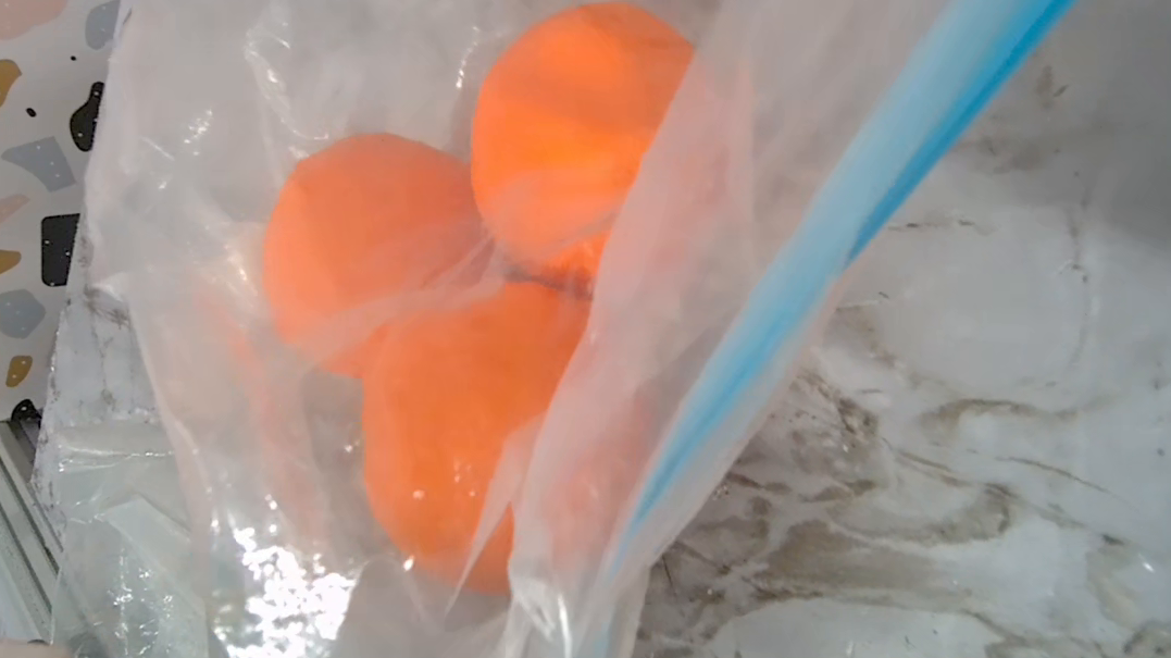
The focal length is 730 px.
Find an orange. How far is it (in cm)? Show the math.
Position in the image: (577, 89)
Opposite edges: (507, 249), (617, 3)
Size in the image = sqrt((617 - 507)^2 + (249 - 3)^2) = 269 px
Physical size: about 6.3 cm
Distance = focal length * physical size / size in the image = 730 * 6.3 / 269 = 17.1 cm
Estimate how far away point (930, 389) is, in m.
0.18
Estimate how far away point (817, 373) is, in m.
0.20
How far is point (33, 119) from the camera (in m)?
0.53
